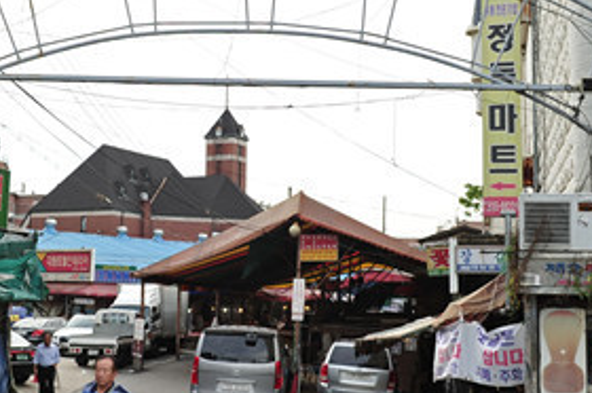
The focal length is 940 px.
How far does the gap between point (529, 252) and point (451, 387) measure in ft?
16.1

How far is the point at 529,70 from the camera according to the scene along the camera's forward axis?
23241mm

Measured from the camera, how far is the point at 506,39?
1912 centimetres

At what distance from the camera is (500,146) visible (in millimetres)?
18703

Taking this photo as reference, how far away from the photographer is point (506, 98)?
19008 mm

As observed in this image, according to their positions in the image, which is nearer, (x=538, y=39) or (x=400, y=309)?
(x=538, y=39)

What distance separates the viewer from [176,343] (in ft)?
109

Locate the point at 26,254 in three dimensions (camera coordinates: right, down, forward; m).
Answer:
(-5.47, 1.18, 18.73)

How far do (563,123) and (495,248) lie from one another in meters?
2.86

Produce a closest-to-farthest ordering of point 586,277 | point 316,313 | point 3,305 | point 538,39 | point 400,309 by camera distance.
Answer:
1. point 586,277
2. point 3,305
3. point 538,39
4. point 316,313
5. point 400,309

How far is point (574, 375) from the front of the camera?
9.77 m

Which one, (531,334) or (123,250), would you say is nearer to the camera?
(531,334)

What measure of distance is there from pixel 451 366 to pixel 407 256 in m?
12.5

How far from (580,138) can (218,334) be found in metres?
7.43

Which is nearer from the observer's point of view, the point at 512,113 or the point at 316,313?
the point at 512,113

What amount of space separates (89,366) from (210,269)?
5.37 m

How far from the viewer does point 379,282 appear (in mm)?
32926

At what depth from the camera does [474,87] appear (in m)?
12.2

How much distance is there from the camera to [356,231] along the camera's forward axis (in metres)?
22.2

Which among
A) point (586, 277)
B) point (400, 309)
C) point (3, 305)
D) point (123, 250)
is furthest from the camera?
point (123, 250)

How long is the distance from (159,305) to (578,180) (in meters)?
22.9

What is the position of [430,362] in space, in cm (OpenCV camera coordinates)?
(324, 403, 2303)

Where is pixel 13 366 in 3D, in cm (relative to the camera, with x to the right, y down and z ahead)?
(-672, 405, 2198)
